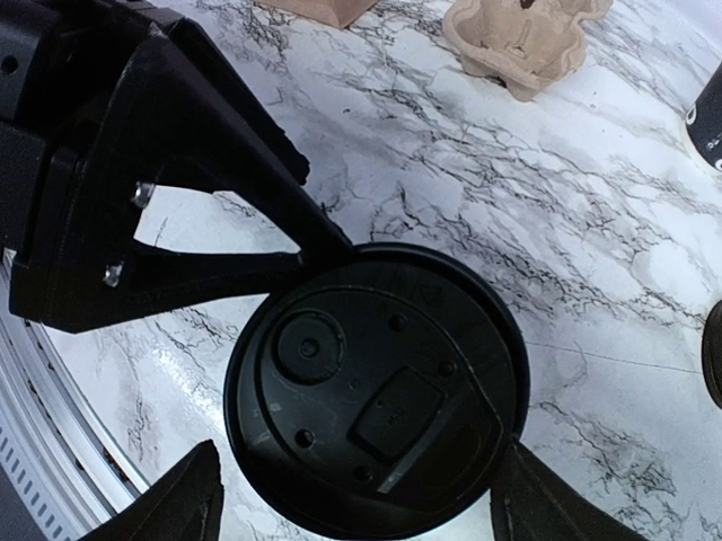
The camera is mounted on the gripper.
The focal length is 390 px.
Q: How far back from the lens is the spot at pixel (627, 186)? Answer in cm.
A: The camera is 23.4 cm from the spot at pixel (627, 186).
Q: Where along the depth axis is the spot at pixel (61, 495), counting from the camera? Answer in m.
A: It's about 0.198 m away.
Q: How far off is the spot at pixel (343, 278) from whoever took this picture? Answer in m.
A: 0.108 m from the camera.
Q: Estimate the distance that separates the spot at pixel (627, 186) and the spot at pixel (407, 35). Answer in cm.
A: Best guess: 21.4 cm.
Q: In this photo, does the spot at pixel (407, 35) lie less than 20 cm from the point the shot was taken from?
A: No
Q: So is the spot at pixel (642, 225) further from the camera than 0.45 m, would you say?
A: No
